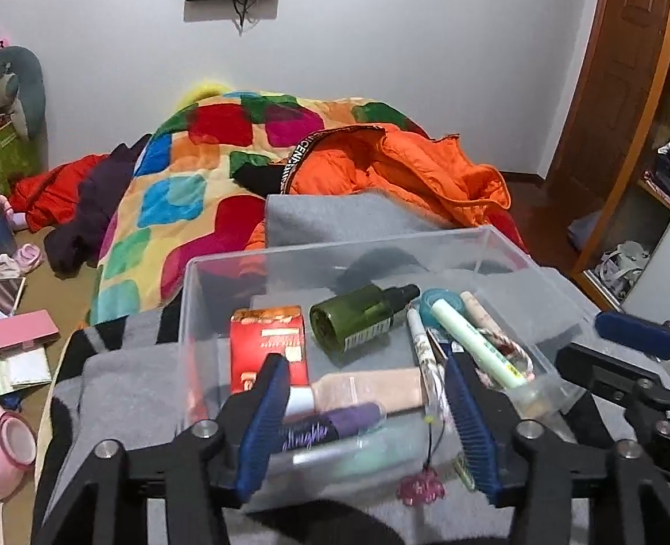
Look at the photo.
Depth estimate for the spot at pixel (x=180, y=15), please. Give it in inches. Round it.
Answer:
44
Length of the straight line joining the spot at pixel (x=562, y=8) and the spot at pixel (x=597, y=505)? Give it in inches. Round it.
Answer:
99
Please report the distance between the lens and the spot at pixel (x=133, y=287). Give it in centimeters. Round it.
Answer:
44
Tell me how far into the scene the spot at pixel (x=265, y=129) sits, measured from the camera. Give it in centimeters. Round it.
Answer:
76
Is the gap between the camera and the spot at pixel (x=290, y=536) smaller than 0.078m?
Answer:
No
